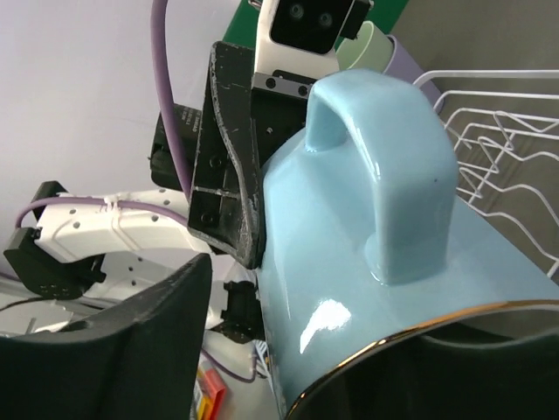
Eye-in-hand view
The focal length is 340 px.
Query: What's the depth to the light blue cup at (x=377, y=258) (meters)?
Result: 0.076
Query: lateral offset of the light blue cup at (x=377, y=258) from the gripper fingers (meters)? Use signs: + is left.
Result: -0.025
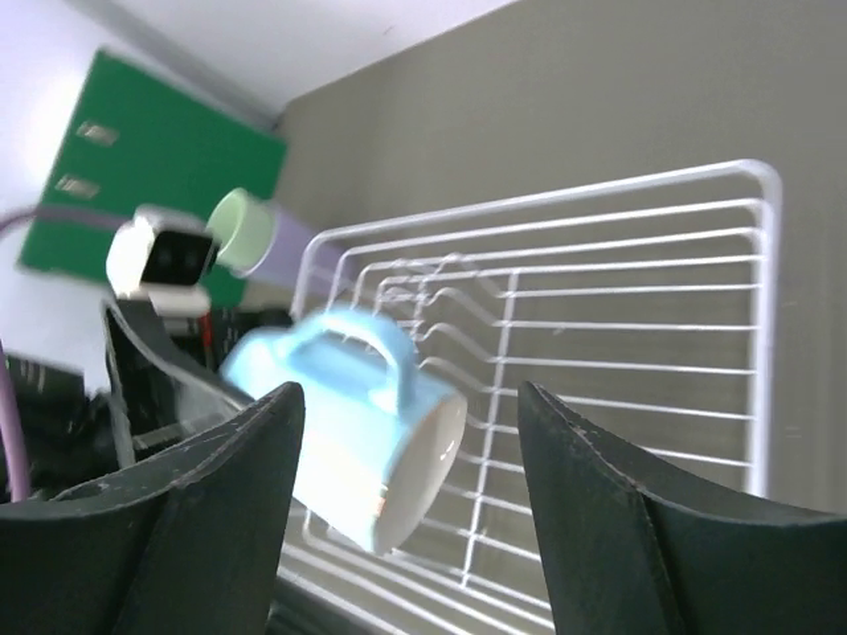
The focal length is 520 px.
Query: What's the depth to the light blue cup at (x=384, y=430) (meters)?
Result: 0.210
Query: lateral offset of the light blue cup at (x=384, y=430) from the gripper fingers (meters)? Count left as positive.
Result: +0.012
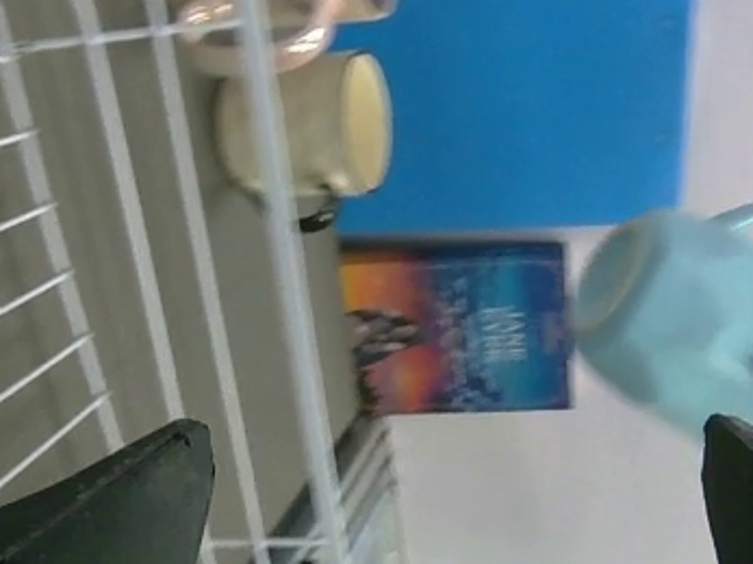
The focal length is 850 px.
Query: What's the depth to the light blue cup at (x=684, y=309) (meters)?
Result: 0.295
Query: lateral offset of the light blue cup at (x=684, y=309) from the gripper fingers (meters)? Use signs: + is left.
Result: -0.080
